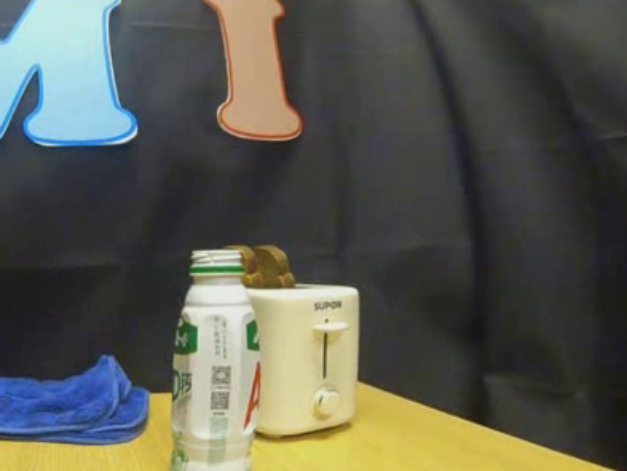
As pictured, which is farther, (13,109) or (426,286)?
(426,286)

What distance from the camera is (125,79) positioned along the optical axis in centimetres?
68.2

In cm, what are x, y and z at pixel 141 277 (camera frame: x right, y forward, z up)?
(-23.7, 66.8, -6.5)

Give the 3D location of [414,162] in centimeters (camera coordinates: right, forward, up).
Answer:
(19.1, 90.2, 14.3)

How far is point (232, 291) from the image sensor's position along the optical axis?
0.355 metres

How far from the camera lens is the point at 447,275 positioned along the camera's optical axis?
87.7 centimetres

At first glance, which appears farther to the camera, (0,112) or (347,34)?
(347,34)

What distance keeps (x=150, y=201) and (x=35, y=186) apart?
0.162 m

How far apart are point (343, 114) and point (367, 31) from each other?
216 mm

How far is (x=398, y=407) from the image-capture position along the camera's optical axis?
656mm

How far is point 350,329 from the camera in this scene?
0.544 meters

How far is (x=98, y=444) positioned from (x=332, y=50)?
80.8 cm

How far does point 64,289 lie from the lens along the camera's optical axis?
0.611 metres

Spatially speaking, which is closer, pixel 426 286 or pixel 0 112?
pixel 0 112

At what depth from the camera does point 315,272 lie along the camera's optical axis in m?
0.817

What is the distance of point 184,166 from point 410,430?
1.633 feet

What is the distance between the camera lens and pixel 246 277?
0.587m

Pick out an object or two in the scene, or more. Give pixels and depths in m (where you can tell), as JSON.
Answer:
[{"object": "white toaster", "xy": [310, 358], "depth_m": 0.516}, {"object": "water bottle", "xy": [214, 380]}]
